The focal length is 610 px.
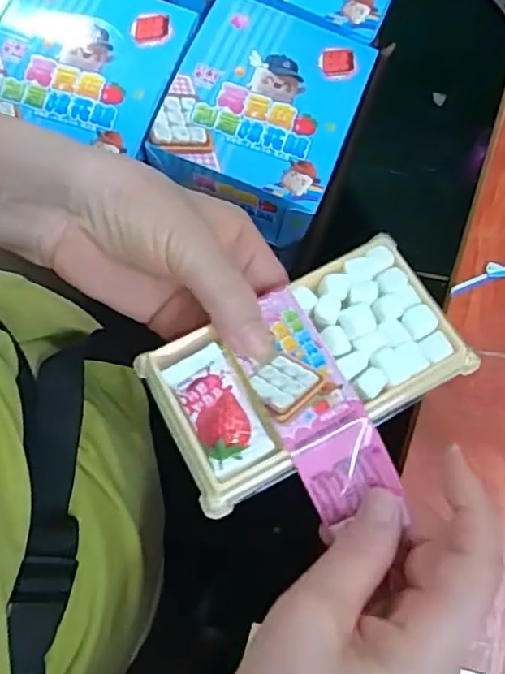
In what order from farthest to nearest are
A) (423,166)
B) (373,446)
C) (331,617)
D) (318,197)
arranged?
1. (423,166)
2. (318,197)
3. (373,446)
4. (331,617)

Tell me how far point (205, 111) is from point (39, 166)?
0.787 ft

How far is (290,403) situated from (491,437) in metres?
0.12

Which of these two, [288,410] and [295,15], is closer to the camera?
[288,410]

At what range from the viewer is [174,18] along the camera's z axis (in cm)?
50.5

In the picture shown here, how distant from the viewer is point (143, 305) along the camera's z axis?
1.006ft

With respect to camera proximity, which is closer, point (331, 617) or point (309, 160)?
point (331, 617)

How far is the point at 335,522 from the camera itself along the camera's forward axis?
0.857 feet

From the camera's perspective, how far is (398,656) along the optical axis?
0.664ft

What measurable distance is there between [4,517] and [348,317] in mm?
168

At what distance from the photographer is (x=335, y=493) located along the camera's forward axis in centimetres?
25.8

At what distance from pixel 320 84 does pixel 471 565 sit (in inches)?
15.63

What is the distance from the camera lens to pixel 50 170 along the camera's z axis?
0.27 m

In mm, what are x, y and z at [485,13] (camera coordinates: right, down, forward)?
(411, -571, 1034)

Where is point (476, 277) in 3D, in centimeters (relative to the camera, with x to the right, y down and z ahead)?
(12.1, -3.2, 32.2)

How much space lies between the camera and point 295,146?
0.47m

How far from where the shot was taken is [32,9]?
0.51 m

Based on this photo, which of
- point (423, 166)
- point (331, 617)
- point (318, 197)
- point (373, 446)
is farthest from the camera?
point (423, 166)

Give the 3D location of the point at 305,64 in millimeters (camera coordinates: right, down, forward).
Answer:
(44, -225, 491)

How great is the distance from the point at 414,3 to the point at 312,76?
2.606 ft

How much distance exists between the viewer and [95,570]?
296mm

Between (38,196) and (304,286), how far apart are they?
125 millimetres

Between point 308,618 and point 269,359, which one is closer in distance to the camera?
point 308,618
